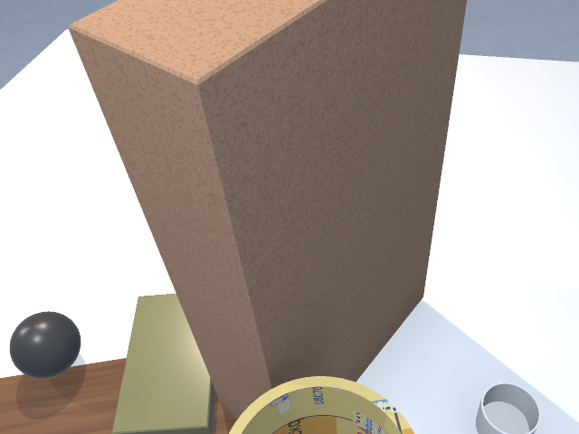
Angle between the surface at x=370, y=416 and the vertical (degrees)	0
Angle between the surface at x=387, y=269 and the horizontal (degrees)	90
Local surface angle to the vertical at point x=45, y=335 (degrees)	60
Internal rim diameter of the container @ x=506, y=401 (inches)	1.1
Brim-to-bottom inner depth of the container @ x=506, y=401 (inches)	0.8
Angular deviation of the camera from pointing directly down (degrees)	44
